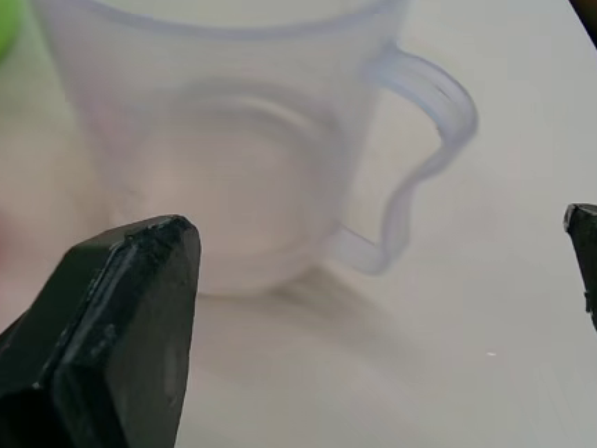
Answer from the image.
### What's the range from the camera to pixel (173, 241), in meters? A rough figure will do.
About 0.08 m.

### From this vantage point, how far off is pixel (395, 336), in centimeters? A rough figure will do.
It's roughly 17 cm from the lens.

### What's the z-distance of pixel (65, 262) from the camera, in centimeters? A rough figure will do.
Estimated at 7 cm.

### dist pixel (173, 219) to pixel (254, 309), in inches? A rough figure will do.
I get 3 in.

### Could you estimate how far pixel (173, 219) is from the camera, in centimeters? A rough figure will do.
Pixel (173, 219) sits about 9 cm away.

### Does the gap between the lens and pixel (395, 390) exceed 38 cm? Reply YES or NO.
NO

